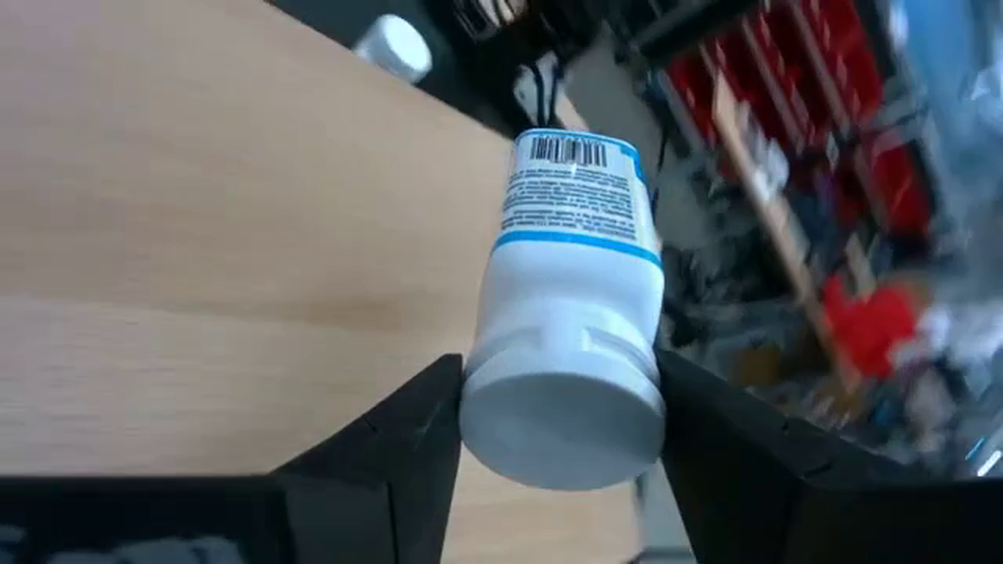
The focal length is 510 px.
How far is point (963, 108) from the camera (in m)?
3.824
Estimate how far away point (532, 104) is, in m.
0.573
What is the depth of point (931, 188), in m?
4.144
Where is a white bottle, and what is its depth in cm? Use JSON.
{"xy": [561, 406], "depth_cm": 8.7}
